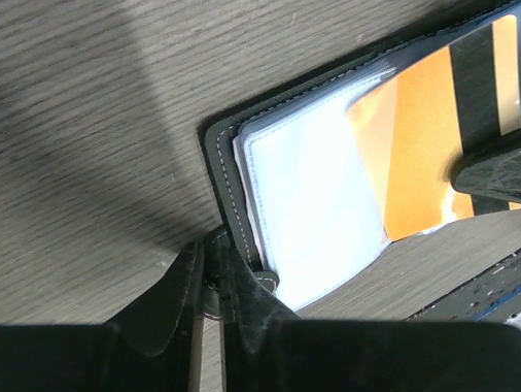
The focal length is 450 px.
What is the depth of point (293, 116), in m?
0.127
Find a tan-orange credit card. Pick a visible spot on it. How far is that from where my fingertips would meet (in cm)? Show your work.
Where the fingertips would meet: at (207, 253), depth: about 14.9 cm
Tan-orange credit card: at (446, 106), depth: about 14.7 cm
Forward = object depth - fingertip depth = 14.7 - 14.9 = -0.2 cm
Right of the fingertips: about 7.9 cm
Down from the fingertips: about -4.9 cm
Straight-line distance = sqrt(forward^2 + right^2 + down^2) = sqrt((-0.2)^2 + 7.9^2 + (-4.9)^2) = 9.3 cm
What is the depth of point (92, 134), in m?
0.111
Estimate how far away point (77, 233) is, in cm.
12.7
